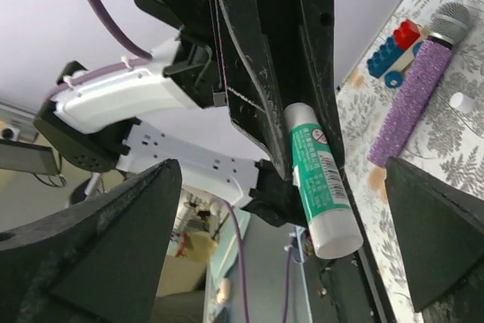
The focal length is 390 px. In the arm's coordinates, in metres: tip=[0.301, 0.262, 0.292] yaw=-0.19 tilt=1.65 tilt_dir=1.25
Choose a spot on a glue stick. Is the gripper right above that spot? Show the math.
Glue stick: pixel (334, 230)
Where the gripper would land: (333, 183)
Offset right in the picture ≈ -0.005 m
Offset up in the picture ≈ -0.018 m
Picture right, in the arm's axes = (cos(yaw), sin(yaw)) = (cos(-0.19), sin(-0.19)) = (0.982, -0.189)
Picture up, in the arm's axes = (-sin(yaw), cos(yaw)) = (0.189, 0.982)
Move = offset right × picture right + offset up × picture up = -0.005 × (0.982, -0.189) + (-0.018) × (0.189, 0.982) = (-0.008, -0.017) m
New position = tip + move = (0.301, 0.262) + (-0.008, -0.017) = (0.293, 0.245) m
Length of the move = √((-0.008)² + (-0.017)²) = 0.019 m
Lined up (within 0.02 m)? 0.019 < 0.02, so yes
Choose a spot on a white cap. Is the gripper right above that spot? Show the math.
White cap: pixel (462, 102)
Where the gripper would land: (333, 183)
Offset right in the picture ≈ -0.043 m, after correcting for the viewing angle (in raw pixels, the point is right of the landing spot)
Offset up in the picture ≈ 0.246 m
Picture right, in the arm's axes = (cos(yaw), sin(yaw)) = (cos(-0.19), sin(-0.19)) = (0.982, -0.189)
Picture up, in the arm's axes = (-sin(yaw), cos(yaw)) = (0.189, 0.982)
Move = offset right × picture right + offset up × picture up = -0.043 × (0.982, -0.189) + 0.246 × (0.189, 0.982) = (0.004, 0.250) m
New position = tip + move = (0.301, 0.262) + (0.004, 0.250) = (0.305, 0.512) m
Length of the move = √(0.004² + 0.250²) = 0.250 m
Lined up (within 0.02 m)? 0.250 ≥ 0.02, so no
